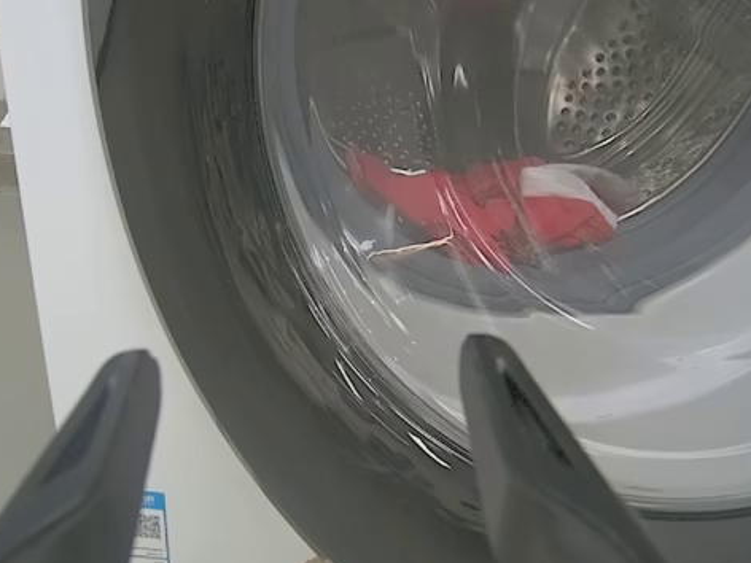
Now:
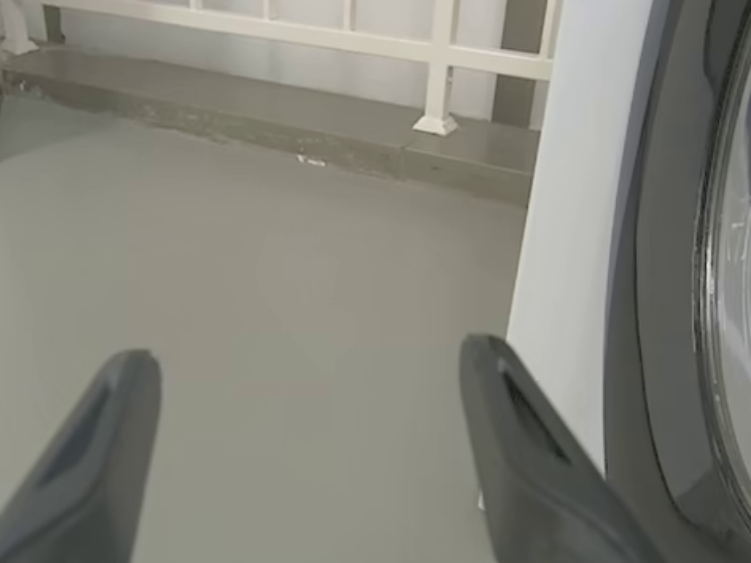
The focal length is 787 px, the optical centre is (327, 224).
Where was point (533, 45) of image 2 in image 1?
hidden
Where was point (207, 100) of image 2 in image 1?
out of view
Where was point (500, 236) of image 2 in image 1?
hidden
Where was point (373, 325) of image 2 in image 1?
out of view
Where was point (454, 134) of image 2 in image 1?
hidden
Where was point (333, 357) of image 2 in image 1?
out of view
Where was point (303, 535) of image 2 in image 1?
out of view
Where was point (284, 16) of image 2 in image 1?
out of view
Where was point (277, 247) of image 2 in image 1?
out of view
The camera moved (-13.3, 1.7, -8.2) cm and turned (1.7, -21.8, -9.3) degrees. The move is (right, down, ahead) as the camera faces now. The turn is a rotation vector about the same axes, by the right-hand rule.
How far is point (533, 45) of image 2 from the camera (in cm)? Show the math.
Same point in image 1: hidden, so can't triangulate
Estimated depth ~ 114.0 cm
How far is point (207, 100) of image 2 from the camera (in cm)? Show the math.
Same point in image 1: out of view, so can't triangulate
Estimated depth ~ 137.0 cm
